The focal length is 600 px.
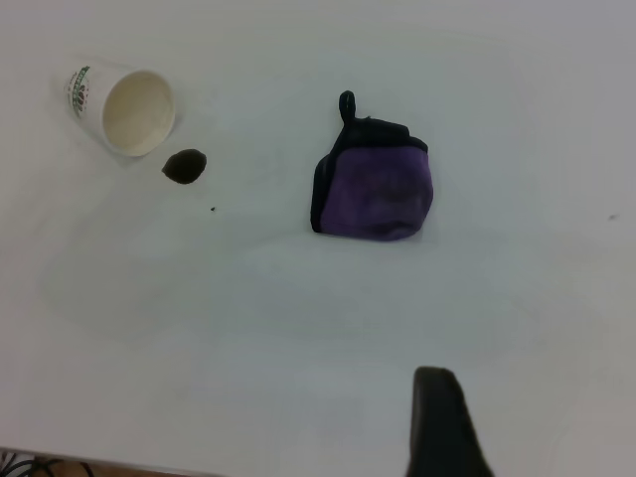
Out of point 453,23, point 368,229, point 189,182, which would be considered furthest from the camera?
point 453,23

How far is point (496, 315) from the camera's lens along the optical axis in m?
0.508

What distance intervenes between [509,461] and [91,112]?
46.0 centimetres

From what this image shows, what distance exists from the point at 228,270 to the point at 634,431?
1.152ft

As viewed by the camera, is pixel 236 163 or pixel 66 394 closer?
pixel 66 394

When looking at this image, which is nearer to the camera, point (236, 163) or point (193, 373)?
point (193, 373)

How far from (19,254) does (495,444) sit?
45.6cm

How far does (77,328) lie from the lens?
53.6cm

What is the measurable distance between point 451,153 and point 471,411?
0.254 m

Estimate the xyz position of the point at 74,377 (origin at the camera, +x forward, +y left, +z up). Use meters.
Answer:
(0.512, 0.200, -0.112)

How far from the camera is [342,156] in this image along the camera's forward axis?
584mm

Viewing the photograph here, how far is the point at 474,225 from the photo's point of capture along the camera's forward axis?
1.818 ft

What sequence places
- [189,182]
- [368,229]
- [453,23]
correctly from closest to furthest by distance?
[368,229] < [189,182] < [453,23]

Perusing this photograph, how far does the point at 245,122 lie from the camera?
0.641 m

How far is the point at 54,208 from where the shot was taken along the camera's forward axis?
0.605 metres

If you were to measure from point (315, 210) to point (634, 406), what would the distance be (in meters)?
0.304

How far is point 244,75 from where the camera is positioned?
0.677m

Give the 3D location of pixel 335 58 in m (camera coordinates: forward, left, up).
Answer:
(0.679, -0.026, 0.208)

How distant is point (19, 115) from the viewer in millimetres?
675

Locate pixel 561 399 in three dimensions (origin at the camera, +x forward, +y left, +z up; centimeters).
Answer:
(46.9, -19.2, -12.0)

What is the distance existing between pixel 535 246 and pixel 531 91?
186 millimetres

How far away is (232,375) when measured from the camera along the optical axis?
501mm

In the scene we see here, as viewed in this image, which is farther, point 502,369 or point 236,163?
point 236,163
